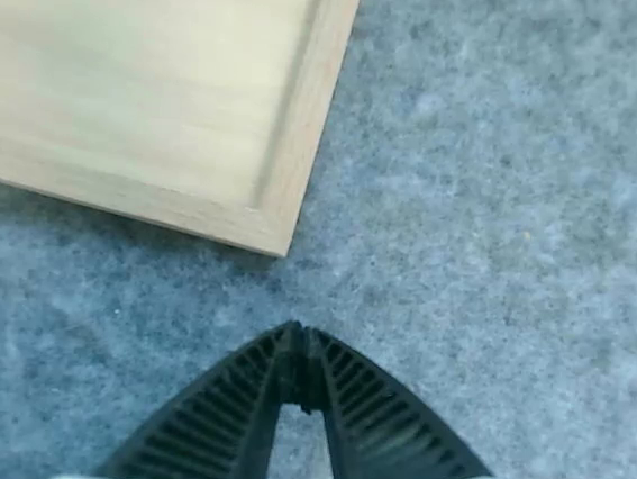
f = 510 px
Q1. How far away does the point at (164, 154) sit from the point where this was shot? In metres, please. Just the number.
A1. 0.141

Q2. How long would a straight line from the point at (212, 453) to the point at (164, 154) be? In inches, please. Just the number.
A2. 3.3

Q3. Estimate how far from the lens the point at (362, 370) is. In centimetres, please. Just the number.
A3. 10.3

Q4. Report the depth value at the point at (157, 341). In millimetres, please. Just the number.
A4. 135

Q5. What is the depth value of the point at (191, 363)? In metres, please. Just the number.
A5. 0.134

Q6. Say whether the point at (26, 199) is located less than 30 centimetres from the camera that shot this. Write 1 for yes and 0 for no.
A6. 1

